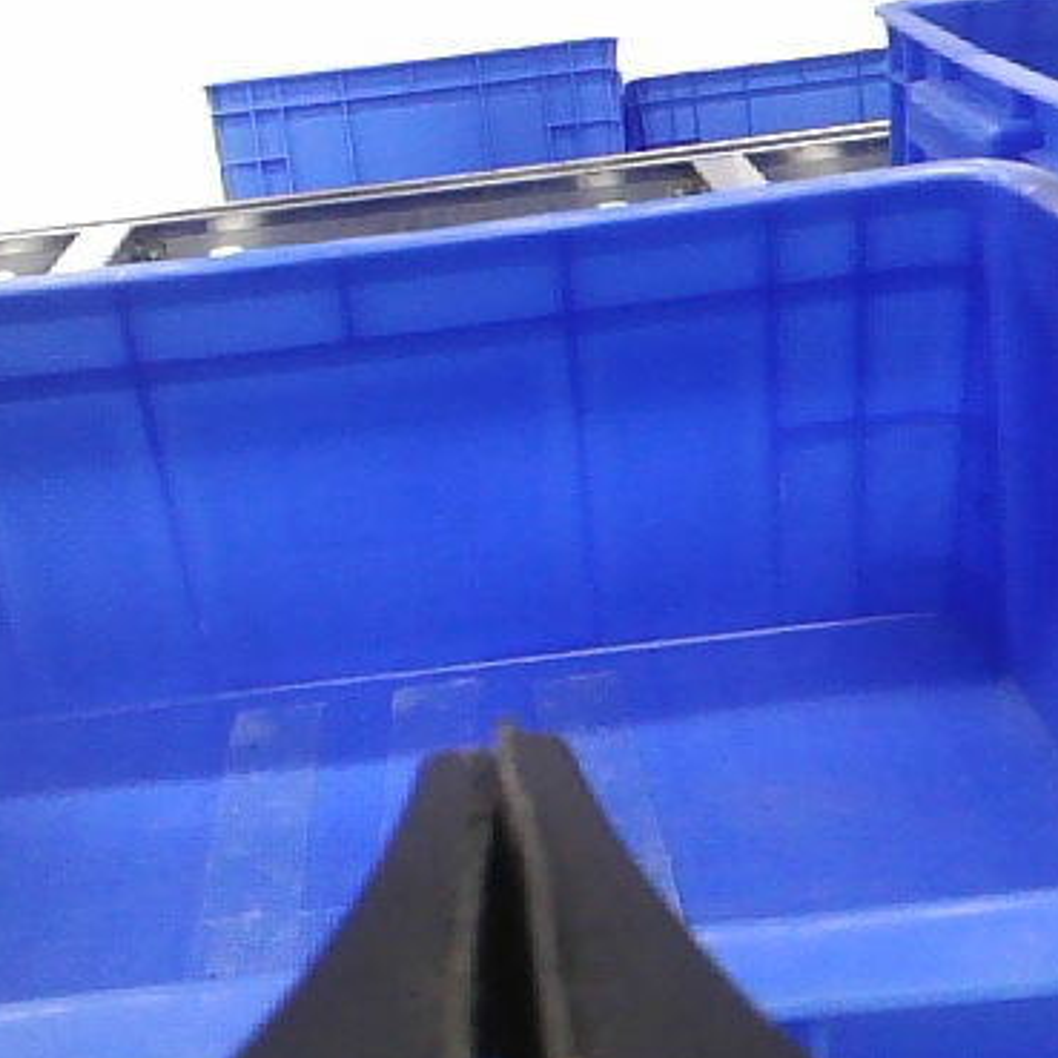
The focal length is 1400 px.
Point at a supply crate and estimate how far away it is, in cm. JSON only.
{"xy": [488, 110], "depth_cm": 136.7}
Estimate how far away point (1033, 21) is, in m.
0.712
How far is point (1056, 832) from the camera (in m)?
0.385
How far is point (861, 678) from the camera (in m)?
0.462
